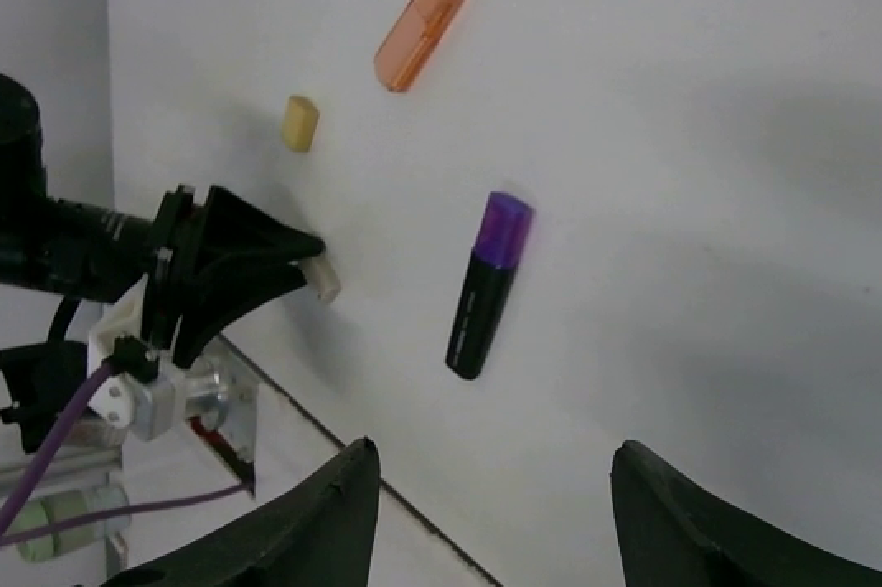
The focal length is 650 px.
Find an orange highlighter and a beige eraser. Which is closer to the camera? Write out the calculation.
Orange highlighter: at (417, 32), depth ~ 34.8 cm
Beige eraser: at (300, 117), depth ~ 44.0 cm
Depths: 34.8 < 44.0
Closer: orange highlighter
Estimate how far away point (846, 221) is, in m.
0.231
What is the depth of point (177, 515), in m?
0.759
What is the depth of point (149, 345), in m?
0.353
